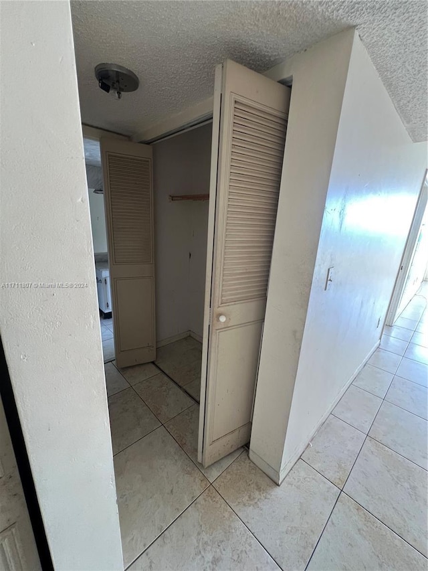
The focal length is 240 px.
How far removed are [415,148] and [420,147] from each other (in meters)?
0.15

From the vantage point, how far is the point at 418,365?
280cm

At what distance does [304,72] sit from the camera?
1.01 meters

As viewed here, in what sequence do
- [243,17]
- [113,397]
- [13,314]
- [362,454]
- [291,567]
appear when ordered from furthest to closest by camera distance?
[113,397] → [362,454] → [291,567] → [243,17] → [13,314]

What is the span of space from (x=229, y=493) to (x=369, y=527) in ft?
2.40

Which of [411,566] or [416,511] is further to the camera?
[416,511]

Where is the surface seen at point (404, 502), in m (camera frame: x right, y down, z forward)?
(1.09, 1.24, 1.37)

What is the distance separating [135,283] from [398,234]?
267cm

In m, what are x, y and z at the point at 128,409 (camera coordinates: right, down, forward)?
(-0.69, 1.00, 1.94)

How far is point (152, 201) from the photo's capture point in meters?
2.21

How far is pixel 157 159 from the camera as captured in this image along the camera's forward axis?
2404mm

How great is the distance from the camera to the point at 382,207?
1728 millimetres

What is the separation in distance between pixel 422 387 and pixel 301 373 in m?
2.06

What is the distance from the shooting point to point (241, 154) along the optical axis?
1.09 meters

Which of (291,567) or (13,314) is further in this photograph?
(291,567)

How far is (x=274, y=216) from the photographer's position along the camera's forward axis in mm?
1288

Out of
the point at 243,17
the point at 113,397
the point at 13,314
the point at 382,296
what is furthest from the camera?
the point at 382,296

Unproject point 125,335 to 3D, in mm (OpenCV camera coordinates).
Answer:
(-873, 488, 2361)

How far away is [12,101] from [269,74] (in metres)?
1.14

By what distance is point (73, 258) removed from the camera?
55 cm

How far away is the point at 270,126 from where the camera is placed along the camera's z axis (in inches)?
44.6

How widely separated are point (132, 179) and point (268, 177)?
1.37 metres

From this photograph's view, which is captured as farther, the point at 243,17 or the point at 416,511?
the point at 416,511
